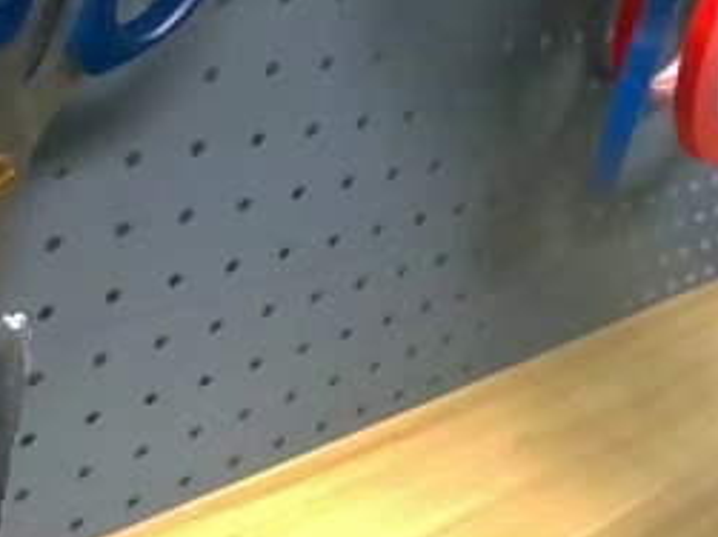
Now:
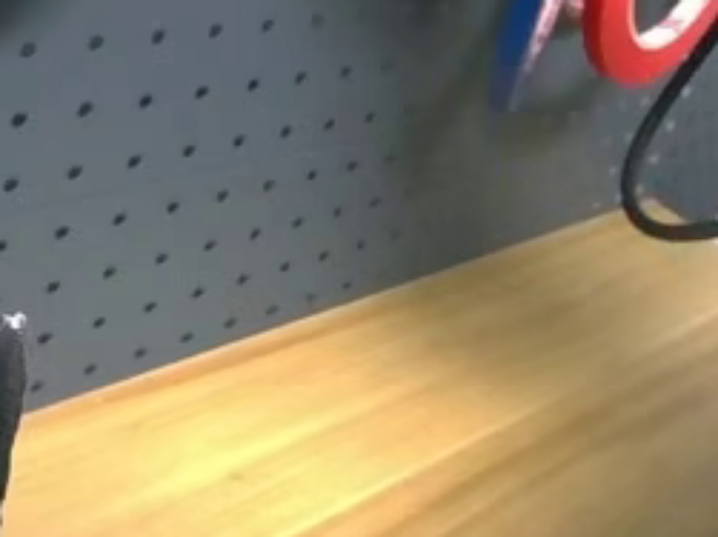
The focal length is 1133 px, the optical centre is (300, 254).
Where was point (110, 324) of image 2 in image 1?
[205, 433]
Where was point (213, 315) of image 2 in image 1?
[306, 419]
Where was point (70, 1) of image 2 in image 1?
[175, 107]
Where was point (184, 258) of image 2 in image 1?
[278, 362]
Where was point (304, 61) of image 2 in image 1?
[397, 156]
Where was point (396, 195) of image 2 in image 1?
[483, 287]
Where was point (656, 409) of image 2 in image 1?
out of view
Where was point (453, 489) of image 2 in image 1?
out of view
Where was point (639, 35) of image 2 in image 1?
out of view
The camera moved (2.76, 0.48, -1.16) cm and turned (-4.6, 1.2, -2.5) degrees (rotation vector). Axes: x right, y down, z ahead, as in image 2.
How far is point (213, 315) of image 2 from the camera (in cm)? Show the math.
Match in image 1: (306, 419)
Lens distortion: small
Without the rotation = (306, 419) rotated by (4.6, -1.2, 2.5) degrees = (277, 327)
Shift in x = 277 - 213 = 64 px
Pixels from centre = 277 - 300 = -23 px
Depth = (focal length * move right - pixels from centre * move ahead) / shift = (1133 * 2.76 - (-23) * (-1.16)) / 64 = (3127.08 - 26.68) / 64 = 3100.4 / 64 = 48.4 cm
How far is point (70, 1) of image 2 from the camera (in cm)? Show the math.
Match in image 1: (175, 107)
Lens distortion: small
Without the rotation = (175, 107) rotated by (4.6, -1.2, 2.5) degrees = (158, 7)
Shift in x = 158 - 70 = 88 px
Pixels from centre = 158 - 300 = -142 px
Depth = (focal length * move right - pixels from centre * move ahead) / shift = (1133 * 2.76 - (-142) * (-1.16)) / 88 = (3127.08 - 164.72) / 88 = 2962.36 / 88 = 33.7 cm
